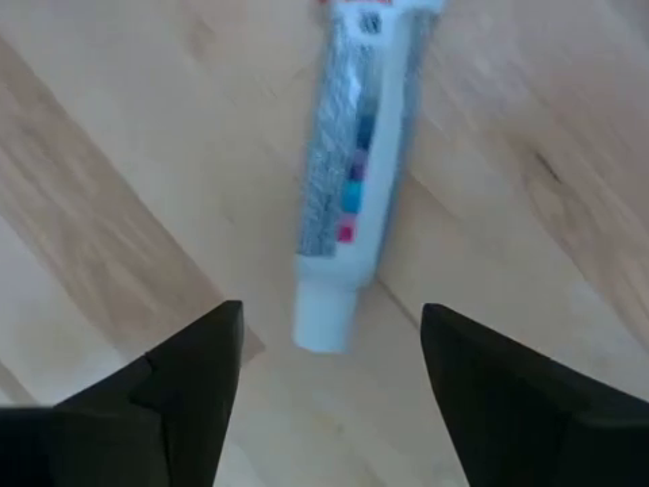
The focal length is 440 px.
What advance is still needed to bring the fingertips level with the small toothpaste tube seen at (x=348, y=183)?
0.009 metres.
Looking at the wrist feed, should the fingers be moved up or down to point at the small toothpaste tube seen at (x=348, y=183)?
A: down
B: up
B
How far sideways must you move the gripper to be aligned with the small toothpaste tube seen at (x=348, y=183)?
0.003 metres to the right.
